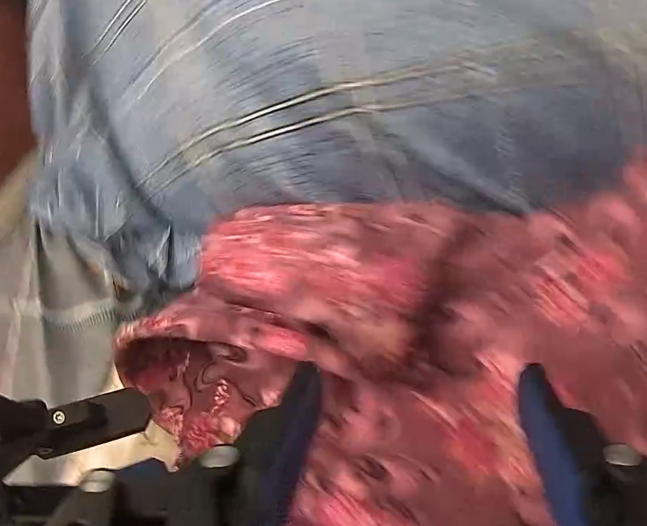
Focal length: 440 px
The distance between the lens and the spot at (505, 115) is 20.2 centimeters.
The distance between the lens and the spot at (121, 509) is 6.9 centimeters.
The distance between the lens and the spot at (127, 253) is 39.8 centimeters.
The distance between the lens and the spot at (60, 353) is 33.7 centimeters.
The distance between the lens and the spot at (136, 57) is 29.7 centimeters.
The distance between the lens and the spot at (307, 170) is 26.9 centimeters.
